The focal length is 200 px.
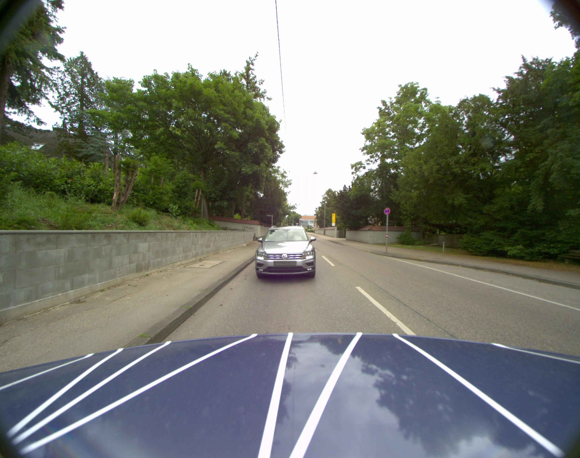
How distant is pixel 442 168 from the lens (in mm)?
13515

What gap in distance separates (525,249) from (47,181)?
20926 mm

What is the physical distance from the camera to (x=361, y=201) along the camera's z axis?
24508mm

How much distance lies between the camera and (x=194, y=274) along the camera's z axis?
21.8 ft

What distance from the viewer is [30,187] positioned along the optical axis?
19.5 feet

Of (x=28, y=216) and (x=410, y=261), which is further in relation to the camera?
(x=410, y=261)

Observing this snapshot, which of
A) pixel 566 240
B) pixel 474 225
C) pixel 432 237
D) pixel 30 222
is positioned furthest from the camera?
pixel 432 237

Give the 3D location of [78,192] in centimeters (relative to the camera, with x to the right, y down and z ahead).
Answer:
(-739, -134, 709)

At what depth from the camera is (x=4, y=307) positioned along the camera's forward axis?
9.10 feet

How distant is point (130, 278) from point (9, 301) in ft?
6.97

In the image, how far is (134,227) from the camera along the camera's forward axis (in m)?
7.15

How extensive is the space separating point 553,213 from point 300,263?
14116 millimetres

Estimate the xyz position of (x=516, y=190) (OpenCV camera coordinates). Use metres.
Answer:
(14.65, -2.64, 13.23)

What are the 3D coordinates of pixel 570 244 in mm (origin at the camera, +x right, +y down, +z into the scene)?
(12958, 599, 9461)

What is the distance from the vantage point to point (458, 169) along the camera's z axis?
11588 millimetres

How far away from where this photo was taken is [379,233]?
2223 cm

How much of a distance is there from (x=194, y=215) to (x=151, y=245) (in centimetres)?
903

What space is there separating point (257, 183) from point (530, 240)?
18.1 m

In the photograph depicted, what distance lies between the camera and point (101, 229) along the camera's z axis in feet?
20.8

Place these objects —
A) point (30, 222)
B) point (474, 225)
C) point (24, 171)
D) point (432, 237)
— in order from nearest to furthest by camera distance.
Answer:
1. point (30, 222)
2. point (24, 171)
3. point (474, 225)
4. point (432, 237)

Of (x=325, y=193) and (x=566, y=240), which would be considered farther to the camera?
(x=325, y=193)

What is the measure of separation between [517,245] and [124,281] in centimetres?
1741

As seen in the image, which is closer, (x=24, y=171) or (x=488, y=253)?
(x=24, y=171)
